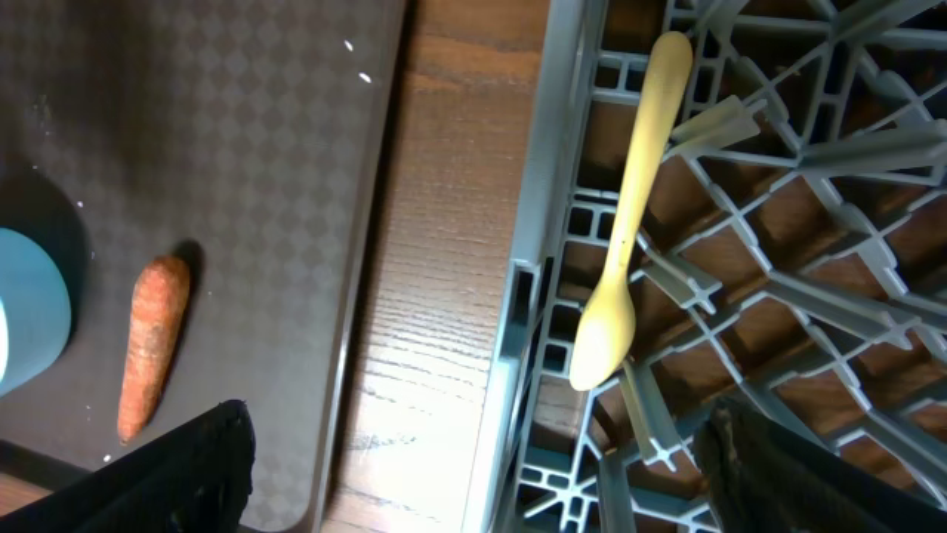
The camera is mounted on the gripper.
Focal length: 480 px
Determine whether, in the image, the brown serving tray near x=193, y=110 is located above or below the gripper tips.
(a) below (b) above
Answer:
b
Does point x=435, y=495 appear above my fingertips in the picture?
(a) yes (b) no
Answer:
b
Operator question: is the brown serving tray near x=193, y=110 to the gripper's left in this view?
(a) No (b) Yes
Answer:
b
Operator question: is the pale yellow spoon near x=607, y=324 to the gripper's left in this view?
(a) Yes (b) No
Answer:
b
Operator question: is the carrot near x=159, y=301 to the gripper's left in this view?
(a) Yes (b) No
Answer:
a
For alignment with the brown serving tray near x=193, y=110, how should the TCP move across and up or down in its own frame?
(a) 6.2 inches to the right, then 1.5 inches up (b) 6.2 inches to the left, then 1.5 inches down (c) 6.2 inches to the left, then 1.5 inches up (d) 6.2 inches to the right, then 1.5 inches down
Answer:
c
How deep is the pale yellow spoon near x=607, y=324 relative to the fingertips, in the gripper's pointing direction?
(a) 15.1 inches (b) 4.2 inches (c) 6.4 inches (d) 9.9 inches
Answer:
b
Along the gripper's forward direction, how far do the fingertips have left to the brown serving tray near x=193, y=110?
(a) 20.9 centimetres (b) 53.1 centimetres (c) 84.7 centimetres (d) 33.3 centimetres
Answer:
a
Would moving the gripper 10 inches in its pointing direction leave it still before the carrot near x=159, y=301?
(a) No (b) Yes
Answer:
a
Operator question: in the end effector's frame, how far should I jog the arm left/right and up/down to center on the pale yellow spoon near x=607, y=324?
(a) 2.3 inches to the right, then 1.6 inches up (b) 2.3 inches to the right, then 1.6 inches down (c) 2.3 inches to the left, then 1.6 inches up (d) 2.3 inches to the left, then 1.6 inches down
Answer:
b
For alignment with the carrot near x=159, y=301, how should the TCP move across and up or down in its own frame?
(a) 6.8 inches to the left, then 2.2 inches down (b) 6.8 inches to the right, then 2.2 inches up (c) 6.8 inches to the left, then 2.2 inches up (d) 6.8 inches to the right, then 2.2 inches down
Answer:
a
